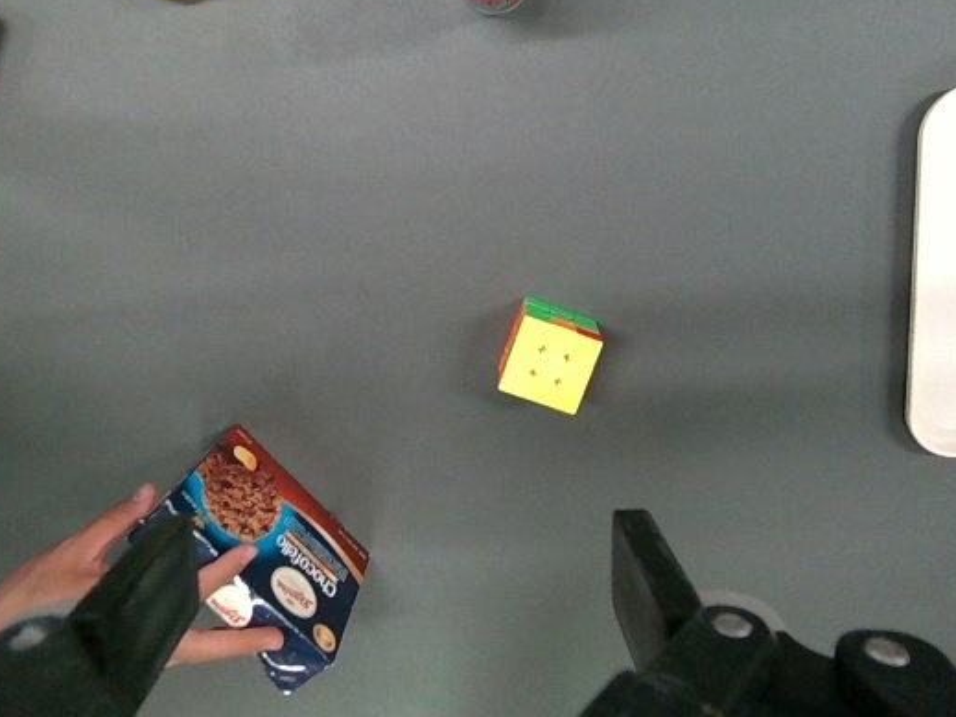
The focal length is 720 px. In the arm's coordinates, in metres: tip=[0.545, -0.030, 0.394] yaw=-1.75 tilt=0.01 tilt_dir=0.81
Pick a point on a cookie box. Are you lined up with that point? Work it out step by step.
Cookie box: at (266, 572)
Going straight down, the gripper lands at: (438, 271)
Error right in the picture: about -0.124 m
Error up in the picture: about -0.204 m
Picture right, in the arm's axes = (cos(yaw), sin(yaw)) = (cos(-1.75), sin(-1.75)) = (-0.178, -0.984)
Picture up, in the arm's axes = (-sin(yaw), cos(yaw)) = (0.984, -0.178)
Move = error right * picture right + error up * picture up = -0.124 * (-0.178, -0.984) + (-0.204) * (0.984, -0.178) = (-0.179, 0.158) m
Target = tip + move = (0.545, -0.030) + (-0.179, 0.158) = (0.366, 0.128) m
Distance to move = sqrt((-0.179)^2 + 0.158^2) = 0.239 m
Lined up (within 0.02 m)? 0.239 >= 0.02, so no
